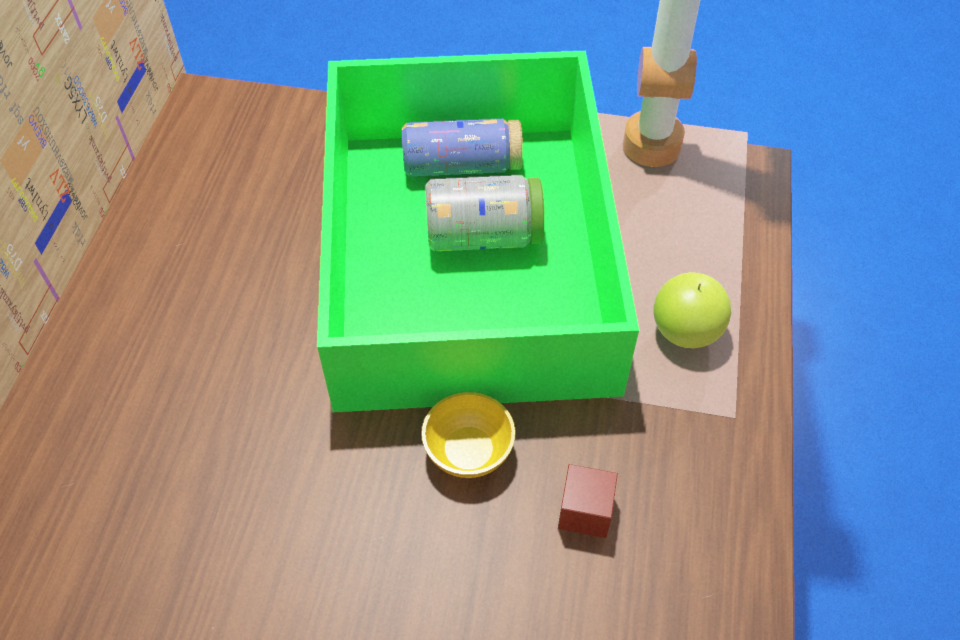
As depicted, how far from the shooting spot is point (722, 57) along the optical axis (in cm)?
244.0

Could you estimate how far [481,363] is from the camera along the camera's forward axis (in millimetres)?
939

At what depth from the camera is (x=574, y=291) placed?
1083 millimetres

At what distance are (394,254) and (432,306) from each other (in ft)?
0.284

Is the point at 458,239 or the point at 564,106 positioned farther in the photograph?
the point at 564,106

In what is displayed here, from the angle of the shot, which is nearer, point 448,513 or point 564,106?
point 448,513

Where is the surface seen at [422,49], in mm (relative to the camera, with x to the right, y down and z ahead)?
(-145, -683, 2457)

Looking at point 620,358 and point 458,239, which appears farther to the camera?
point 458,239

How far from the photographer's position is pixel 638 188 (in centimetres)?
117.7

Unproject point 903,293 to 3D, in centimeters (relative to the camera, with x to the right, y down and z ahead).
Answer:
(87.5, -5.5, 201.1)

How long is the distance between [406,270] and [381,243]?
50 mm

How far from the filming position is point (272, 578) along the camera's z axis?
895 millimetres

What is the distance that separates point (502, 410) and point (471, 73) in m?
0.424

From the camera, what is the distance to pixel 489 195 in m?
1.059

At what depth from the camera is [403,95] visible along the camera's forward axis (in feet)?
3.826

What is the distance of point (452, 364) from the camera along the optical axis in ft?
3.076

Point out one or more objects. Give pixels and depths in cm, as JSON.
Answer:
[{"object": "bowl", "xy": [468, 434], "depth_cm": 97.8}, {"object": "jar", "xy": [462, 147], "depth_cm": 113.7}]

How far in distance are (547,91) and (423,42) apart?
54.53 inches
